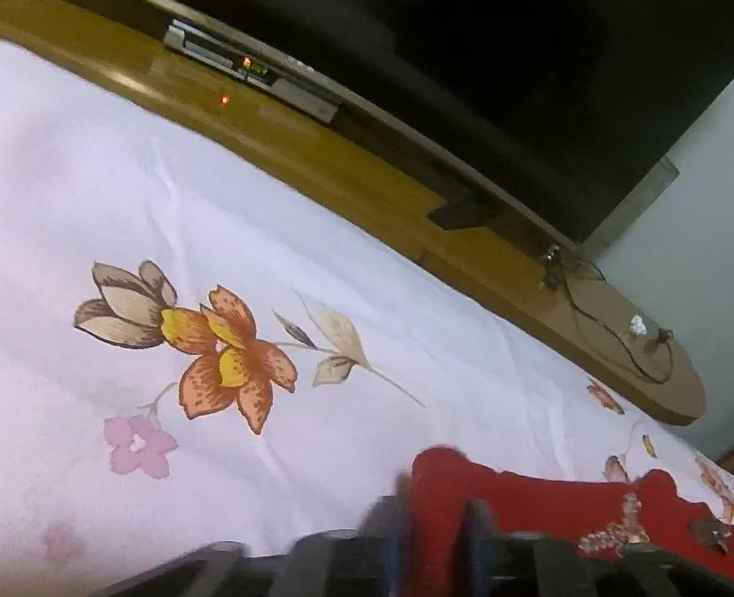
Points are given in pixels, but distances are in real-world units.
As the crow flies, the point at [455, 188] to the point at [591, 116] is 21.4cm.
As the crow flies, the point at [573, 429] to the point at [246, 70] is 60.2cm.
As the crow flies, the point at [733, 15] to the point at [444, 553] is 76.5cm.
